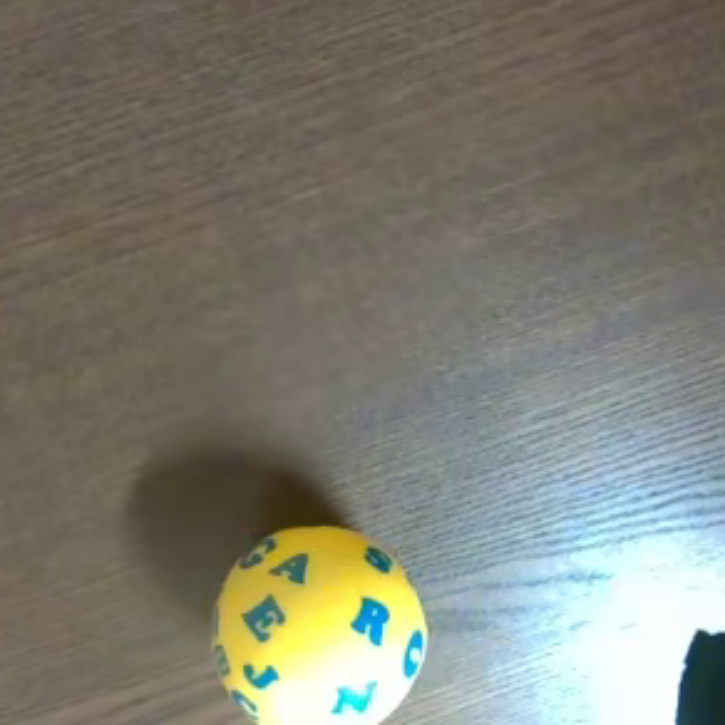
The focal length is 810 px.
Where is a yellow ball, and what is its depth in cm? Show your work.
Position in the image: (319, 634)
Opposite edges: (241, 558), (394, 710)
Apparent size = √((394 - 241)² + (710 - 558)²) = 216 px
Actual size ≈ 6.3 cm
Depth = focal length × actual size / apparent size = 810 × 6.3 / 216 = 23.6 cm
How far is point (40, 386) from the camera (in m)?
0.268
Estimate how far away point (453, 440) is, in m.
0.286
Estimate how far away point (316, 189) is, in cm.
26.8
